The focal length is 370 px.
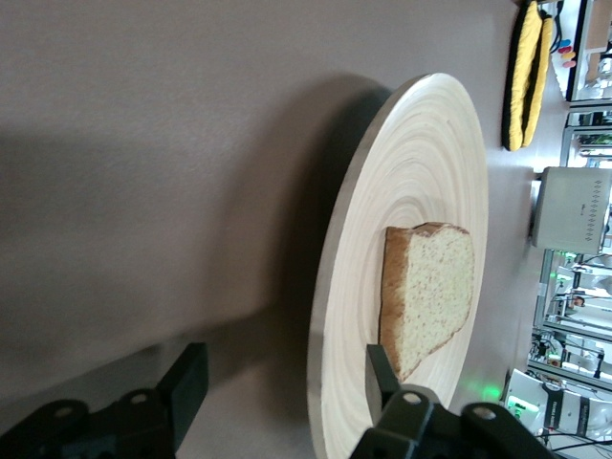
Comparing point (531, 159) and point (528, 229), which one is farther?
point (528, 229)

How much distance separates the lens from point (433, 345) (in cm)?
32.2

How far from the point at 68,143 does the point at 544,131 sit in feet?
4.149

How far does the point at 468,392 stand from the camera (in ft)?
2.254

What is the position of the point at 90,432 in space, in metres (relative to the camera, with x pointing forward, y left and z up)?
(0.103, 0.061, -0.056)

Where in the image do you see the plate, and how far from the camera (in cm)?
[421,183], 30.5 cm

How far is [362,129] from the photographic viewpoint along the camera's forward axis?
0.260 m

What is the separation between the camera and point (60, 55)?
111 millimetres

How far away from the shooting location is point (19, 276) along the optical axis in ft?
0.361

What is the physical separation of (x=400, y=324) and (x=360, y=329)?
37 millimetres

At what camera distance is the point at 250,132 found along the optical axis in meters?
0.175

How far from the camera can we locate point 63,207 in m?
0.117

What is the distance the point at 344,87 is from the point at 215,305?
155 millimetres

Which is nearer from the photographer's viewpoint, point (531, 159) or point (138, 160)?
point (138, 160)

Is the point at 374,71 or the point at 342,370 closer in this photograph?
the point at 342,370

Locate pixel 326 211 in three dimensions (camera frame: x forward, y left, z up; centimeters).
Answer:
(23.7, -1.1, 1.4)

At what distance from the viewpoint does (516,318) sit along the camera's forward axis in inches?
45.51

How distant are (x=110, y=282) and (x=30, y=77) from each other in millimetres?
68

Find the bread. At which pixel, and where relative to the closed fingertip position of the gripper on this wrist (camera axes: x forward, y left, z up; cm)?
(430, 288), offset (14.3, -11.1, 1.7)
